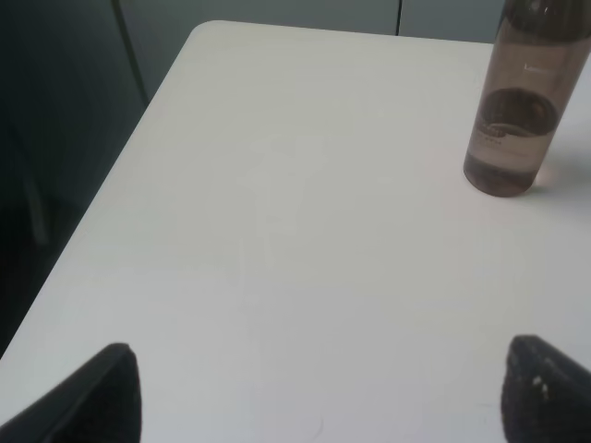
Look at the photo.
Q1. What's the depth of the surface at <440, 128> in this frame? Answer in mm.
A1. The depth is 547 mm.

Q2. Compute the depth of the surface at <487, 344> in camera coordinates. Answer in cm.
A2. Looks like 39.5 cm.

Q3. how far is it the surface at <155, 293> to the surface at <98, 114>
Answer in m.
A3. roughly 0.797 m

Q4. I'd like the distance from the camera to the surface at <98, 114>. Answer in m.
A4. Depth: 1.123 m.

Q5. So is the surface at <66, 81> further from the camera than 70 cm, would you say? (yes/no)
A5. yes

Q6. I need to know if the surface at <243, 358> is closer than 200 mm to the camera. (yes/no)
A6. no

